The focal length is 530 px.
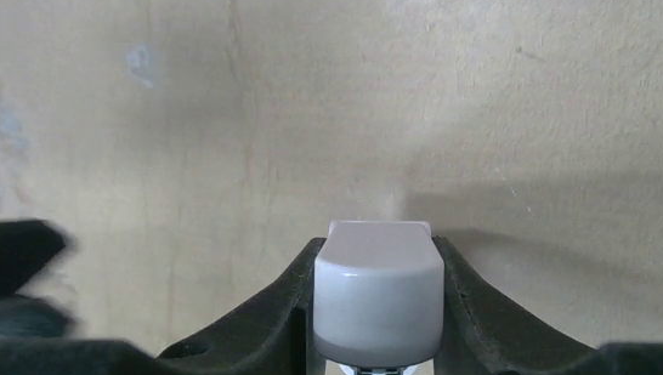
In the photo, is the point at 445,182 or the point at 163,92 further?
the point at 163,92

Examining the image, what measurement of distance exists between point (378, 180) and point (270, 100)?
48 mm

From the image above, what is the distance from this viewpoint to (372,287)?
3.73 inches

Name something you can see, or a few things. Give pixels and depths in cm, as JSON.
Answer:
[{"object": "stapler", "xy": [374, 290], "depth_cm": 9.5}]

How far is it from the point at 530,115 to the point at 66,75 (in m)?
0.200

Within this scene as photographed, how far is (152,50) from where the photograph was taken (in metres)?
0.211

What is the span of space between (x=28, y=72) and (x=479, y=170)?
0.214m

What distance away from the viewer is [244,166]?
204 mm

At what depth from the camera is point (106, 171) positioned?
25.0 centimetres

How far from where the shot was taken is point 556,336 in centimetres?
7.7

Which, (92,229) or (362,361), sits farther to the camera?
(92,229)

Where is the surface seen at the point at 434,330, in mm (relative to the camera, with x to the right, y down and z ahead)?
(19, 27, 96)

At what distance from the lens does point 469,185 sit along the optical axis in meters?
0.158

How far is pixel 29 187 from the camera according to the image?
28.9 cm

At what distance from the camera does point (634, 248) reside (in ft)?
0.451

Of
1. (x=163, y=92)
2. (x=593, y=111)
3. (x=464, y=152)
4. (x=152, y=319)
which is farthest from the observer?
(x=152, y=319)

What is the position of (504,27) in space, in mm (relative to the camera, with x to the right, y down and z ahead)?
(47, -43, 139)
